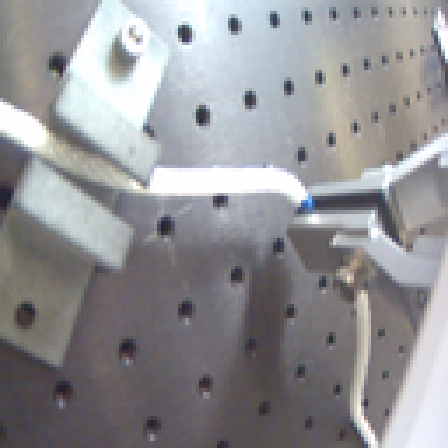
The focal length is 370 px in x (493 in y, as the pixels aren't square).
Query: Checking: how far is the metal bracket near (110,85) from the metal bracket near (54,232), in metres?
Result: The distance of the metal bracket near (110,85) from the metal bracket near (54,232) is about 0.047 metres.
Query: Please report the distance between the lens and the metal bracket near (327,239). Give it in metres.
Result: From the look of it, the metal bracket near (327,239) is 0.121 metres from the camera.
